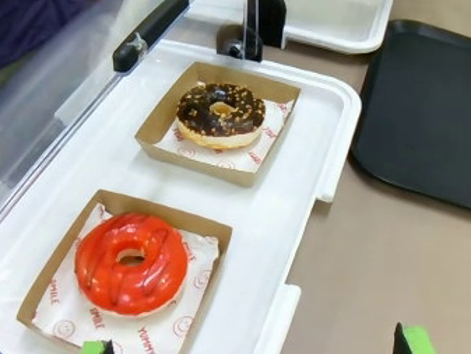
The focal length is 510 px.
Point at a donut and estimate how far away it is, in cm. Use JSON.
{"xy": [130, 262], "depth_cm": 40.4}
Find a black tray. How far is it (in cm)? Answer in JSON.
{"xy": [457, 129], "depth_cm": 55.5}
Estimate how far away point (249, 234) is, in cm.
45.4
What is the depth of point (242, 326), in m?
0.396
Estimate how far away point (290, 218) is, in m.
0.464
